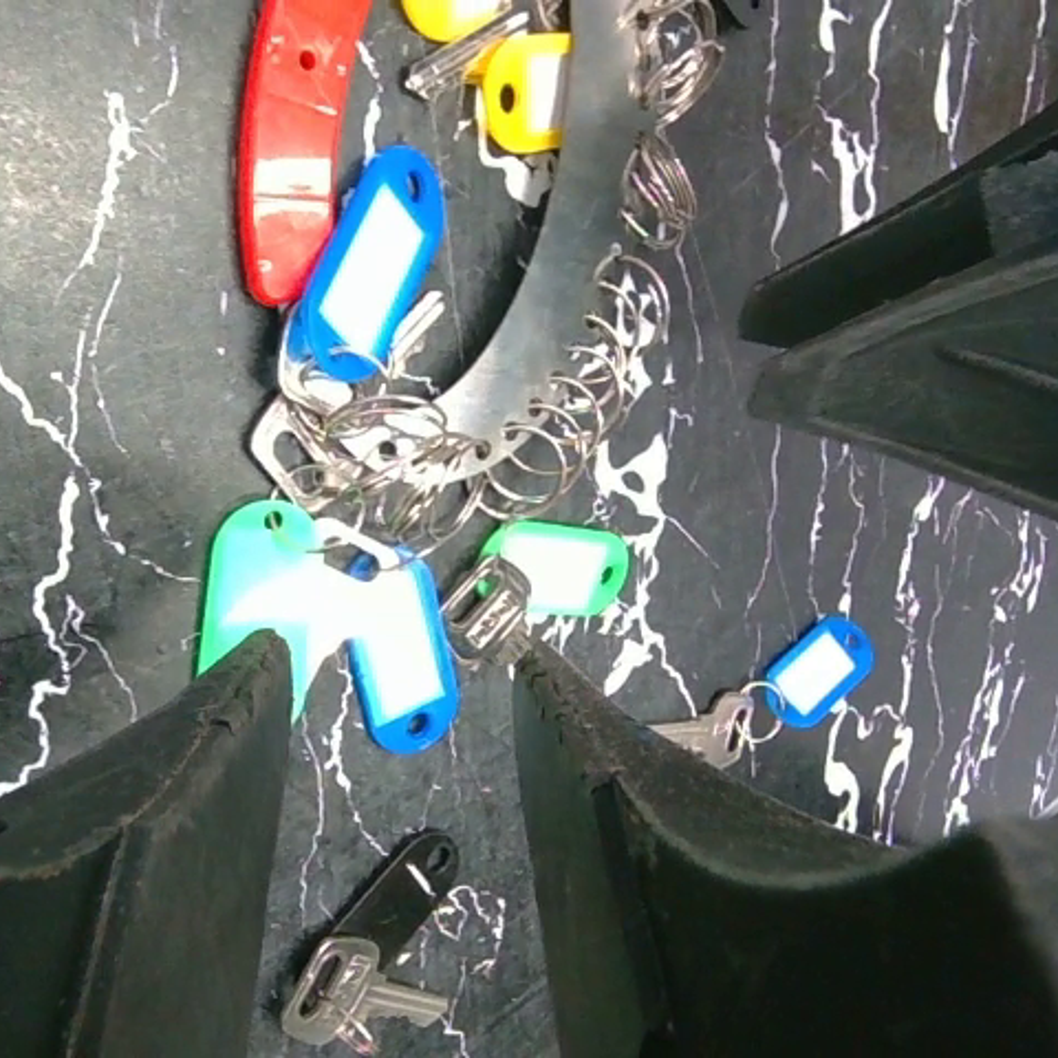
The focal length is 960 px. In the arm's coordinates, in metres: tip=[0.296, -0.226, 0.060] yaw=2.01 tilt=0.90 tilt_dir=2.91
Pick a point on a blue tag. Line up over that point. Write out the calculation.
Blue tag: pixel (355, 303)
Spot straight below the gripper: (260, 592)
Error right in the image ~ 0.017 m
Error up in the image ~ 0.054 m
Image right, in the arm's axes = (cos(yaw), sin(yaw)) = (cos(2.01), sin(2.01)) = (-0.425, 0.905)
Image up, in the arm's axes = (-sin(yaw), cos(yaw)) = (-0.905, -0.425)
Move = error right * image right + error up * image up = 0.017 * (-0.425, 0.905) + 0.054 * (-0.905, -0.425) = (-0.056, -0.008) m
Goal = tip + move = (0.296, -0.226) + (-0.056, -0.008) = (0.240, -0.234) m
Distance to move = sqrt((-0.056)**2 + (-0.008)**2) = 0.057 m
Lined up already (within 0.02 m)? 0.057 >= 0.02, so no
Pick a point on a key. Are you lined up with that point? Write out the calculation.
Key: pixel (719, 726)
Spot straight below the gripper: (260, 592)
Error right in the image ~ 0.154 m
Error up in the image ~ -0.068 m
Image right, in the arm's axes = (cos(yaw), sin(yaw)) = (cos(2.01), sin(2.01)) = (-0.425, 0.905)
Image up, in the arm's axes = (-sin(yaw), cos(yaw)) = (-0.905, -0.425)
Move = error right * image right + error up * image up = 0.154 * (-0.425, 0.905) + (-0.068) * (-0.905, -0.425) = (-0.004, 0.168) m
Goal = tip + move = (0.296, -0.226) + (-0.004, 0.168) = (0.292, -0.058) m
Distance to move = sqrt((-0.004)**2 + 0.168**2) = 0.168 m
Lined up (within 0.02 m)? 0.168 >= 0.02, so no
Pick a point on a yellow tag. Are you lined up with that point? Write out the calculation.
Yellow tag: pixel (523, 78)
Spot straight below the gripper: (260, 592)
Error right in the image ~ 0.059 m
Error up in the image ~ 0.099 m
Image right, in the arm's axes = (cos(yaw), sin(yaw)) = (cos(2.01), sin(2.01)) = (-0.425, 0.905)
Image up, in the arm's axes = (-sin(yaw), cos(yaw)) = (-0.905, -0.425)
Move = error right * image right + error up * image up = 0.059 * (-0.425, 0.905) + 0.099 * (-0.905, -0.425) = (-0.115, 0.011) m
Goal = tip + move = (0.296, -0.226) + (-0.115, 0.011) = (0.181, -0.215) m
Distance to move = sqrt((-0.115)**2 + 0.011**2) = 0.116 m
Lined up (within 0.02 m)? 0.116 >= 0.02, so no
